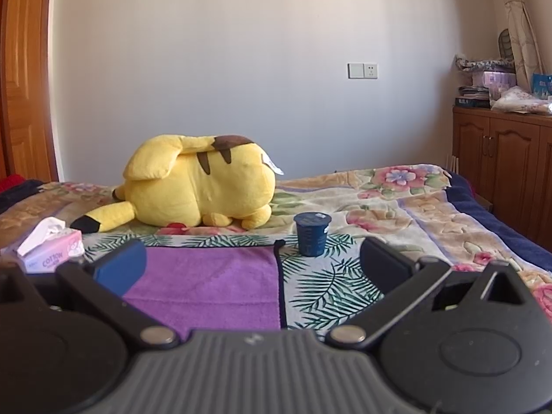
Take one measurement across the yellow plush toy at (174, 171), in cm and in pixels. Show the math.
Physical size ≈ 21.7 cm
Endpoints: (174, 135), (176, 222)
Apparent size = √((176 - 174)² + (222 - 135)²) = 87 px
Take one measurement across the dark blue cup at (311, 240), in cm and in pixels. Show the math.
Physical size ≈ 8.0 cm
Endpoints: (311, 256), (313, 212)
Apparent size = √((313 - 311)² + (256 - 212)²) = 44 px
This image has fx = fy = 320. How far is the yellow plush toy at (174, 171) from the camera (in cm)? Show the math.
Depth = focal length × physical size / apparent size = 320 × 21.7 / 87 = 79.8 cm
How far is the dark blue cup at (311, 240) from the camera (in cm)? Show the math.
Depth = focal length × physical size / apparent size = 320 × 8.0 / 44 = 58.2 cm
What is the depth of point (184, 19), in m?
1.676
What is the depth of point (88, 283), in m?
0.073
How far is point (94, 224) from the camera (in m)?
0.680
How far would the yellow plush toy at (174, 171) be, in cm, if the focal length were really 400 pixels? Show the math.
Depth = focal length × physical size / apparent size = 400 × 21.7 / 87 = 99.8 cm
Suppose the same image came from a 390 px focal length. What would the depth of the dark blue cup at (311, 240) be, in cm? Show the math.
Depth = focal length × physical size / apparent size = 390 × 8.0 / 44 = 70.9 cm
